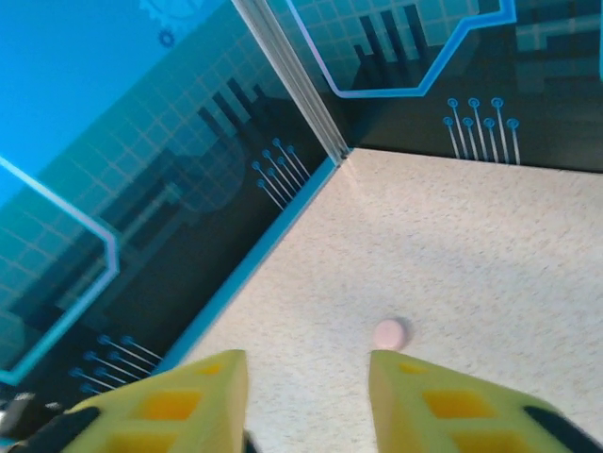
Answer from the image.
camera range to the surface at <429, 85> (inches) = 24.5
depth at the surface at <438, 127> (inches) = 26.9
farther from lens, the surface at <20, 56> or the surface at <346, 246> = surface at <346, 246>
